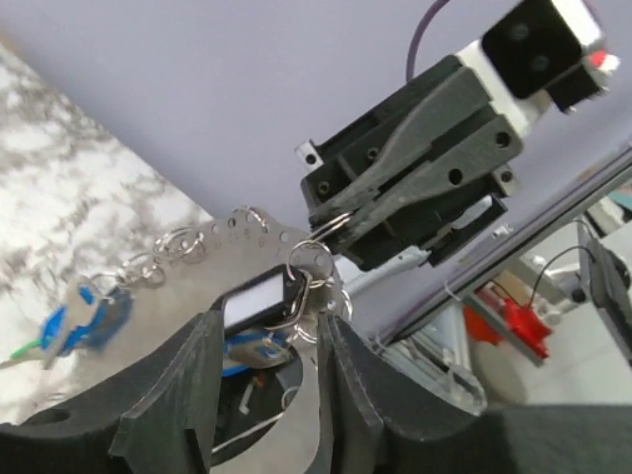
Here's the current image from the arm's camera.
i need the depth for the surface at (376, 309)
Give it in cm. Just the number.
90.4
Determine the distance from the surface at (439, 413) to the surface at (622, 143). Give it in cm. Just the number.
76.3
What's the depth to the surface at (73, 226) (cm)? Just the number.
62.2
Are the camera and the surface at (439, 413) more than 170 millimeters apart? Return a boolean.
False
